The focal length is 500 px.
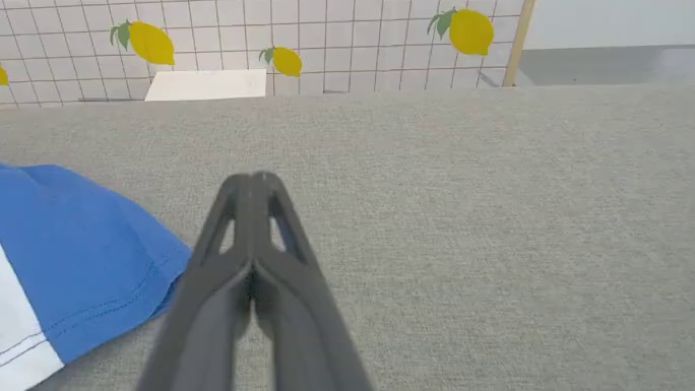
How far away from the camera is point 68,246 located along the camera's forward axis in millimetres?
235

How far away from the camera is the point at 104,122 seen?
39.6 centimetres

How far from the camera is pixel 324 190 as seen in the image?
0.34m

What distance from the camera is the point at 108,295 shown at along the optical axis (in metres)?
0.23

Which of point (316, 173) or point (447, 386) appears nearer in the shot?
point (447, 386)

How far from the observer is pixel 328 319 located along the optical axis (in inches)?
2.93

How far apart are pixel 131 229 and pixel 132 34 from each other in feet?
2.37

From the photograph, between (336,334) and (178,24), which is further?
(178,24)

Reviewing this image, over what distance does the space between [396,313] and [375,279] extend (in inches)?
0.90

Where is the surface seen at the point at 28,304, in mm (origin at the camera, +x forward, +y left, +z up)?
(209, 148, -53)

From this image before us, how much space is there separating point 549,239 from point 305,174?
151 mm

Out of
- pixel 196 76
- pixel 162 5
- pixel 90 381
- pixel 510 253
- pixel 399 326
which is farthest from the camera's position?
pixel 196 76

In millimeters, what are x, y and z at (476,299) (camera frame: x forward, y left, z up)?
(279, -64, -52)

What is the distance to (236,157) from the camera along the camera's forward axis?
358mm

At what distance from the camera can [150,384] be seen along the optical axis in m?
0.06

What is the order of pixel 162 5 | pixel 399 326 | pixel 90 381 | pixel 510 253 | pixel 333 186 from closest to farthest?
pixel 90 381
pixel 399 326
pixel 510 253
pixel 333 186
pixel 162 5

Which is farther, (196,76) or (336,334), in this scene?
(196,76)

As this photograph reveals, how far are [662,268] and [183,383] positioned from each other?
308mm

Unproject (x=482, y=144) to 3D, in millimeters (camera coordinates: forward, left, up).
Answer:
(390, -96, 39)

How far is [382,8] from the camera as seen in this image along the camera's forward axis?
88.8 centimetres

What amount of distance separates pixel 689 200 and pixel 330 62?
68.6 centimetres

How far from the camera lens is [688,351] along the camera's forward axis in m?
0.27

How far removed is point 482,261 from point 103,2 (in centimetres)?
80.8
